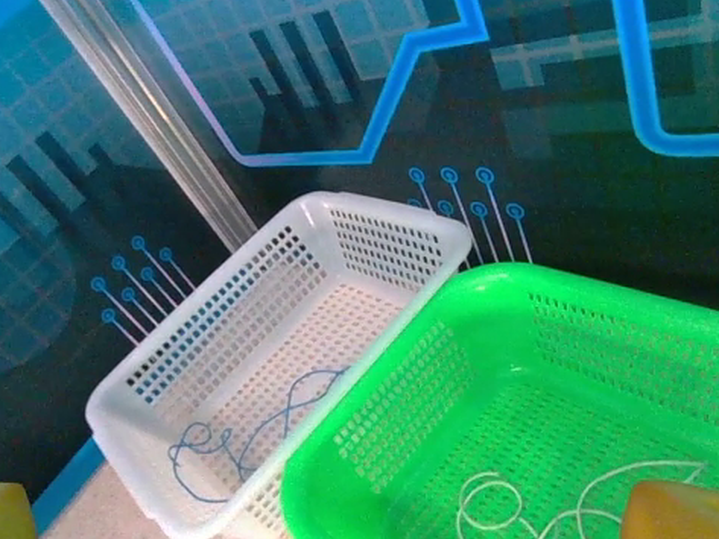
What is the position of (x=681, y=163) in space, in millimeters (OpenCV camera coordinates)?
(221, -73, 426)

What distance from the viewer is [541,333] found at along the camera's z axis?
48.1 centimetres

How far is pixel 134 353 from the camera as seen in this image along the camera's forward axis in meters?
0.60

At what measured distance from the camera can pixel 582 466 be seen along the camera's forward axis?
430 millimetres

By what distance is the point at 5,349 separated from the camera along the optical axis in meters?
0.64

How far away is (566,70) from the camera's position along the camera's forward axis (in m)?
0.42

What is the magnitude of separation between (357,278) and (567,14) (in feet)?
1.20

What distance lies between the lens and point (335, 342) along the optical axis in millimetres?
634

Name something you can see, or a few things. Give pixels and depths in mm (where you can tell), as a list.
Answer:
- blue cable [262,425]
- white basket [155,431]: 598 mm

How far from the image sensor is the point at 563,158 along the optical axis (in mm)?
476

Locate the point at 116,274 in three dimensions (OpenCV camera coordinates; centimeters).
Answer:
(-30.6, 0.6, 72.8)

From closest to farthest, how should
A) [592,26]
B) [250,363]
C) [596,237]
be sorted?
1. [592,26]
2. [596,237]
3. [250,363]

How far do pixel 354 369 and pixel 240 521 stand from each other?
14.2 centimetres

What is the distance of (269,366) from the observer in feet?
2.13

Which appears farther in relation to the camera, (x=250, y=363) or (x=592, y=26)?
(x=250, y=363)

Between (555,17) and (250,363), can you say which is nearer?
(555,17)

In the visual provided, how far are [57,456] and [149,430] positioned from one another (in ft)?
0.64

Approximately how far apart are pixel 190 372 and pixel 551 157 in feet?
1.38
